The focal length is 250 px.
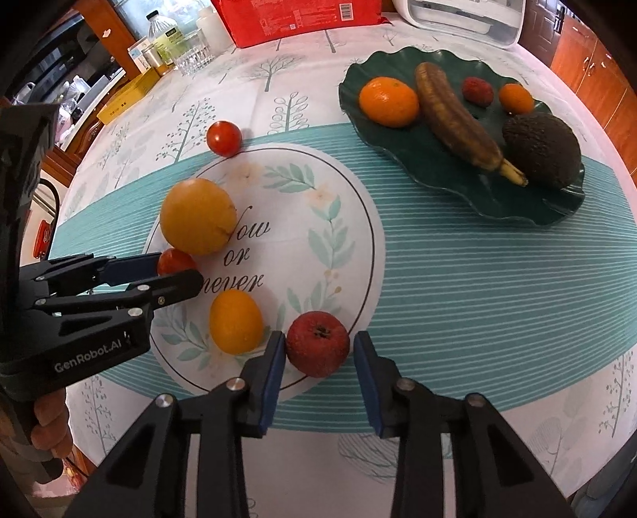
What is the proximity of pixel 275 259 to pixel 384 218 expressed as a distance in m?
0.074

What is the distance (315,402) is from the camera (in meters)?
0.126

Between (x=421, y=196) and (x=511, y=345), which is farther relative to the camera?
(x=421, y=196)

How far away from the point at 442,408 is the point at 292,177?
169 millimetres

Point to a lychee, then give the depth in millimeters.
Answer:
(317, 344), 103 millimeters

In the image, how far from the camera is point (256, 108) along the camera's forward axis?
20.9 centimetres

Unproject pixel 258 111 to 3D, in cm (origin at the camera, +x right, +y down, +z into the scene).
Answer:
(-6.4, -16.9, 20.6)

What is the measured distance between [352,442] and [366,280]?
9.7 cm

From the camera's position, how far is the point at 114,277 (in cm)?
12.5

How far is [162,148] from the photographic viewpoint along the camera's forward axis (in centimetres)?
22.6

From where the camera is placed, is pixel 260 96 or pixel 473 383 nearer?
pixel 473 383

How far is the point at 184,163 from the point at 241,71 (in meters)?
0.193

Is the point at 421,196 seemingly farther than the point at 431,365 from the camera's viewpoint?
Yes

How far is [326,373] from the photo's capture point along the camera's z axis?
0.107 metres

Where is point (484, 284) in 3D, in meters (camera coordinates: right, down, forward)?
(0.103, 0.006, 0.126)

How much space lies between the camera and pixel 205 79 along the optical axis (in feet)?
0.888

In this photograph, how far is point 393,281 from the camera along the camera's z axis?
0.138 metres

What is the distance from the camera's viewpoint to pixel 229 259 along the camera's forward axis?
0.526ft
